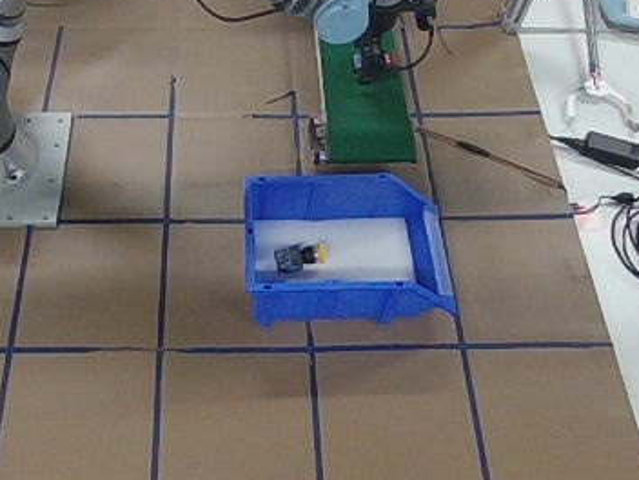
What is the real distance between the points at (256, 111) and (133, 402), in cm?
61.1
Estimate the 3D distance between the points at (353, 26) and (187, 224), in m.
0.442
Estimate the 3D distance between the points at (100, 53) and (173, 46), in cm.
15.0
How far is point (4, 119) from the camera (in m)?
1.100
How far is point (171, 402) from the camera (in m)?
1.021
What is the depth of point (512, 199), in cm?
119.2
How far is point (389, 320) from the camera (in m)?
1.078
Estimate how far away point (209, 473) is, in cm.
96.9
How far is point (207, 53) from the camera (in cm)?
138.4
